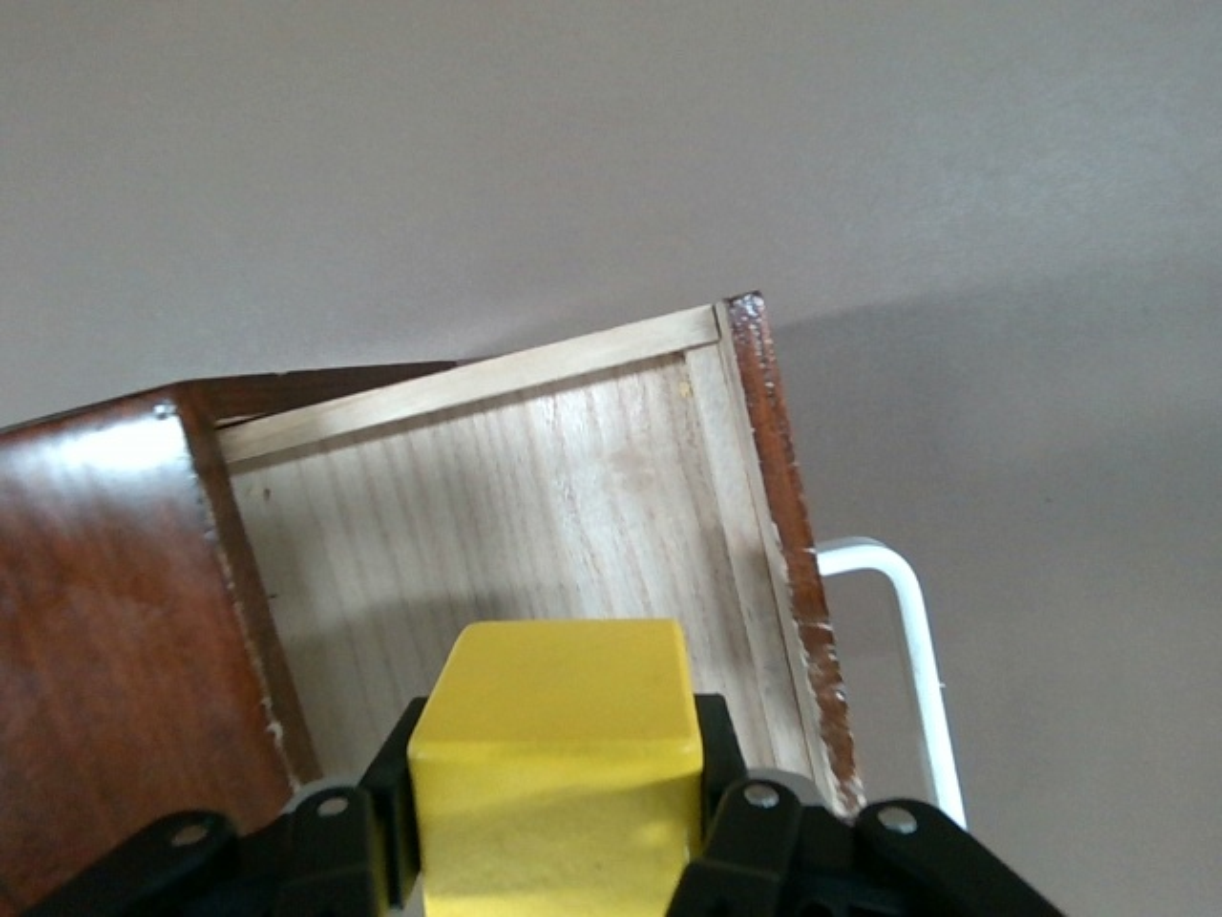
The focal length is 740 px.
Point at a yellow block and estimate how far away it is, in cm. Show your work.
Location: (554, 749)
Endpoints: (411, 768), (701, 768)
Apparent span = 701 - 411 = 290 px
True span: about 4.8 cm
Distance from the camera = focal length * true span / apparent span = 740 * 4.8 / 290 = 12.2 cm
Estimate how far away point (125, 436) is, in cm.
16.6
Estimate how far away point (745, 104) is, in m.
0.338
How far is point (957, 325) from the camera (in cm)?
34.2
